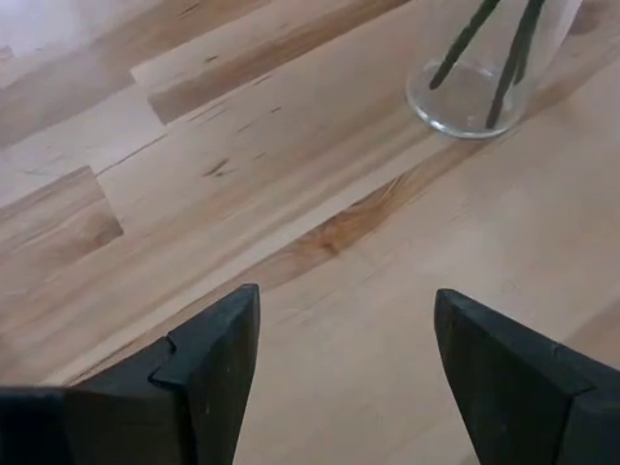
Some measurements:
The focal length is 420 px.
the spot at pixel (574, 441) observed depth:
5.7 centimetres.
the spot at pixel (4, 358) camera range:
16.2 centimetres.
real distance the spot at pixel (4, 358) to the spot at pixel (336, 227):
14.1 centimetres.
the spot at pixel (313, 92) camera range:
21.1 centimetres.
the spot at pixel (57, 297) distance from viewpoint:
17.1 centimetres.
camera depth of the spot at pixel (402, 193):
18.7 centimetres.
